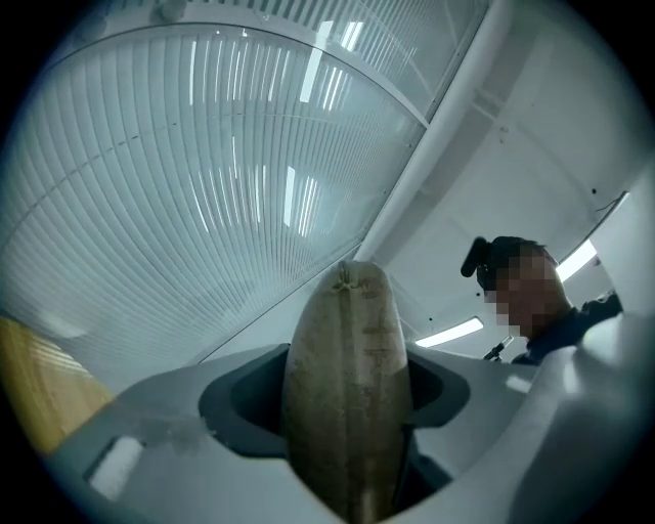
### how far away is point (237,234) from the camera in this shot
A rough figure will do. Reply in plain English.
41 centimetres.

### Need depth of point (234,272) from the camera. A rough figure will do. Reply in plain English.
That's 51 centimetres.

### What is the true 3D distance from point (423,309) to point (234,272)? A rough figure will do. Reply in plain English.
About 310 centimetres apart.

### How much distance separates the camera from point (341,140)? A rough figure will do. Reply in plain English.
About 43 centimetres.

### From the camera, how far is point (289,176)? A rough figure will do. Reply in plain English.
That's 41 centimetres.

### What's the z-distance of point (423,309) from the camera? A rough figure will do. Reply in plain English.
It's 266 centimetres away.

### Find the depth of point (355,155). A rough figure will do. Reply in plain English.
Close to 54 centimetres.

### Quick check: how far is point (355,155) from point (237,234)? A rough figure will do. Reply in plain English.
It comes to 53 centimetres.

